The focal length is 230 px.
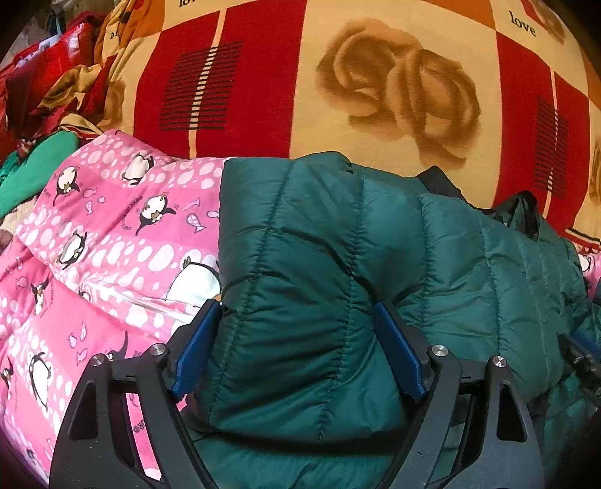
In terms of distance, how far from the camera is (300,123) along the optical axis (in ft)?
0.759

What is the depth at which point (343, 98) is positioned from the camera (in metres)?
0.211

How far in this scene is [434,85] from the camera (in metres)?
0.179

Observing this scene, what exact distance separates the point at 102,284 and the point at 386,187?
0.753 ft

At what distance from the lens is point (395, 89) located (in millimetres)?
194

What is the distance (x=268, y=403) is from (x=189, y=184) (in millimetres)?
212

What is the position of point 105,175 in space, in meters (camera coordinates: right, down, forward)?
(-0.257, -0.095, 0.220)

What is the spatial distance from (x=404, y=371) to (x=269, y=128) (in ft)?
0.846

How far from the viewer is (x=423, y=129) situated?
20.3cm

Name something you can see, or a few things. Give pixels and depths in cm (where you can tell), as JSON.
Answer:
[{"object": "pink penguin-print quilt", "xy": [94, 245]}, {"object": "dark green quilted puffer jacket", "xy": [338, 263], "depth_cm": 10.6}]

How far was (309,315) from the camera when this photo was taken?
9.2 centimetres

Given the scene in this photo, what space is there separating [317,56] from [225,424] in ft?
1.045

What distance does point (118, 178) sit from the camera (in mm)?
227

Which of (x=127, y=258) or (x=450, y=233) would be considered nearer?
(x=450, y=233)

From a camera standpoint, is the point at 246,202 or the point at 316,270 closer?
the point at 316,270

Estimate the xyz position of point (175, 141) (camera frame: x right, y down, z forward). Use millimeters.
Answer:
(-168, -144, 266)

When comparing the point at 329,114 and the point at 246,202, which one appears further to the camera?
the point at 329,114

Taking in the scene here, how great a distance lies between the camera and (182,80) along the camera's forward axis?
237 mm
